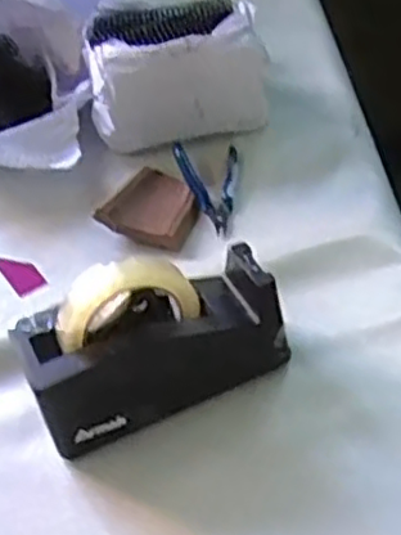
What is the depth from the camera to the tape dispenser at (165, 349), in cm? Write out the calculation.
Opposite edges: (32, 393), (277, 290)
True span across the view ~ 20.2 cm
Span in the image = sqrt((277 - 32)**2 + (393 - 290)**2) = 266 px
Focal length ~ 800 px
Distance from the camera = focal length * true span / span in the image = 800 * 20.2 / 266 = 60.8 cm
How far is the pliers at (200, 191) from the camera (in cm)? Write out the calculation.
Opposite edges: (229, 146), (228, 231)
True span across the view ~ 8.5 cm
Span in the image = sqrt((229 - 228)**2 + (231 - 146)**2) = 85 px
Distance from the camera = focal length * true span / span in the image = 800 * 8.5 / 85 = 80.0 cm
